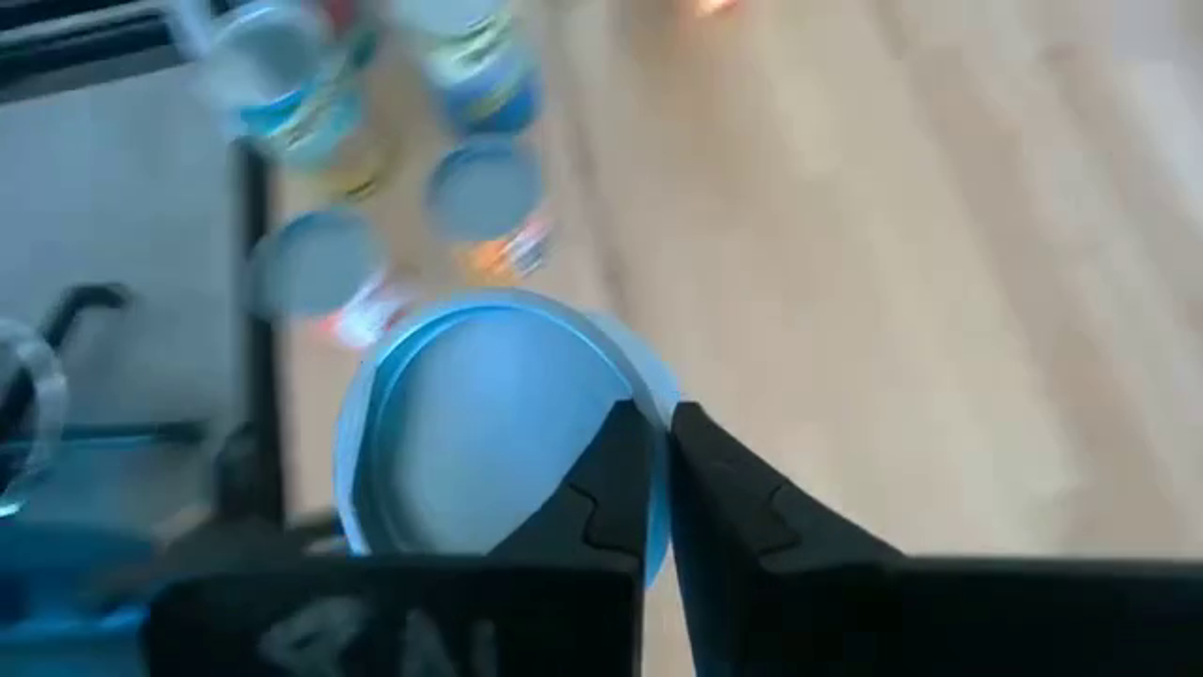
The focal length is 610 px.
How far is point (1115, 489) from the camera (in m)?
0.348
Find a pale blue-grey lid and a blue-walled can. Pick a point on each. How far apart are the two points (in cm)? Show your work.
Pale blue-grey lid: at (485, 181), depth: about 34.0 cm
Blue-walled can: at (478, 62), depth: about 33.3 cm
Gap across the image: about 6.3 cm
Depth gap = 34.0 - 33.3 = 0.7 cm
Distance = sqrt(gap across the image^2 + depth gap^2) = sqrt(6.3^2 + 0.7^2) = 6.3 cm
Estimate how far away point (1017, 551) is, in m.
0.345
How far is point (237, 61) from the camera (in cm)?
32.4
